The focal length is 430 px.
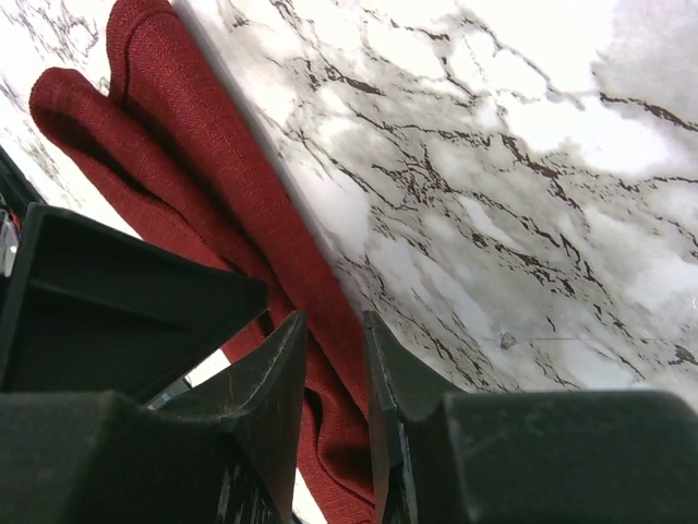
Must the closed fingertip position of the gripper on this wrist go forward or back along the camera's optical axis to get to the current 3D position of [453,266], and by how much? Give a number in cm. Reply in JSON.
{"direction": "back", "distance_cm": 1.9}

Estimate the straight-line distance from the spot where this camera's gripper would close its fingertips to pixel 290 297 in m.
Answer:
0.023

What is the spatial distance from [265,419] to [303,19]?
109mm

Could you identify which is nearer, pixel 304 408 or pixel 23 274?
pixel 23 274

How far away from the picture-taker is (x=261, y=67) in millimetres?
142

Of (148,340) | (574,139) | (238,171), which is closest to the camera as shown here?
(574,139)

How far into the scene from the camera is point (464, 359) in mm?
144

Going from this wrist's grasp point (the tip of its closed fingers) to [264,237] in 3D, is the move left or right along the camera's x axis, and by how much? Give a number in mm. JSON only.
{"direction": "left", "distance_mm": 26}

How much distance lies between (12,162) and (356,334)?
0.404m

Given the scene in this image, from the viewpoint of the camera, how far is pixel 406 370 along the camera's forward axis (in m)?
0.092

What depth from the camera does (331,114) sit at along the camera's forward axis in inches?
5.22

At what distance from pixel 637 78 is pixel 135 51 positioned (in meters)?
0.152

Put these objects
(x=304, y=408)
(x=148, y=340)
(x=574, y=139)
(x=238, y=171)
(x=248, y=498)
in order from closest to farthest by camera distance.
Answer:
(x=248, y=498)
(x=574, y=139)
(x=148, y=340)
(x=238, y=171)
(x=304, y=408)

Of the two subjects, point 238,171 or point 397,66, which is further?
point 238,171

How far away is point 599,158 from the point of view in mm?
92

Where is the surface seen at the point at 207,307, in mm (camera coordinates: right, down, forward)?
(-47, 14, 139)

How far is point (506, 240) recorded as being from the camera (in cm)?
11.5

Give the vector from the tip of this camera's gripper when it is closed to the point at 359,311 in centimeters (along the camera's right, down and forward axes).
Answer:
(0.9, -0.1, 1.8)

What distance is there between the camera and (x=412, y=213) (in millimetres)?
130

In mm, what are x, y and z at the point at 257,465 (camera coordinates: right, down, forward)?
(-16, 35, 73)

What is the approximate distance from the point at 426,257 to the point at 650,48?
0.074 meters

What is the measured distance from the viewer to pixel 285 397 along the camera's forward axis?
0.101 meters

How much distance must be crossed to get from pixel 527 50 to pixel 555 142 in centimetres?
2.1

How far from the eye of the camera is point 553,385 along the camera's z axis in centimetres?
12.6

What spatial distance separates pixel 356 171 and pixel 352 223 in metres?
0.019

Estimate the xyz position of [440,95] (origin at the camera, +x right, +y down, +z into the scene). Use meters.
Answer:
(0.022, -0.043, 0.108)

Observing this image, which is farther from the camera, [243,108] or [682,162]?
[243,108]
